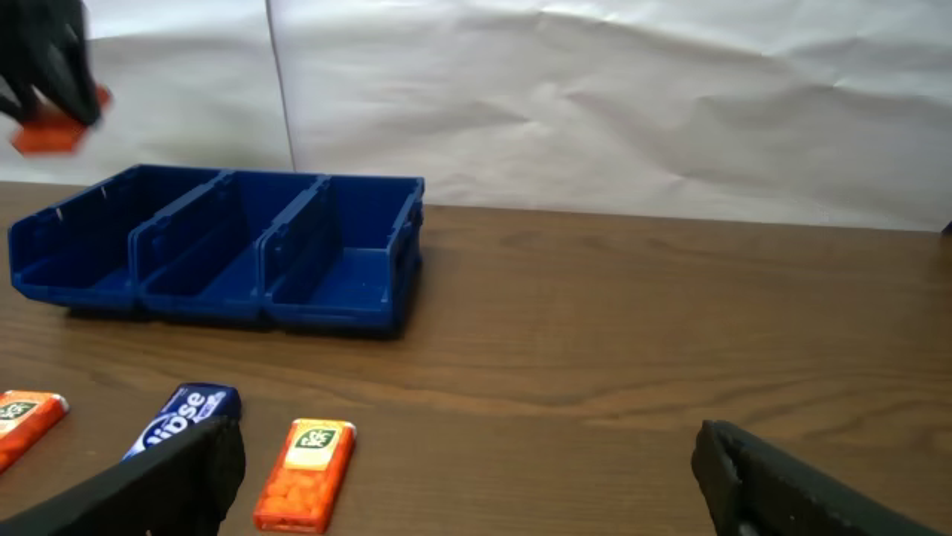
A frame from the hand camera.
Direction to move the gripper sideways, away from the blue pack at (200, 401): right.
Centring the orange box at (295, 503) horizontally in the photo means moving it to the right.
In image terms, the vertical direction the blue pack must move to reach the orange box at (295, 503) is down.
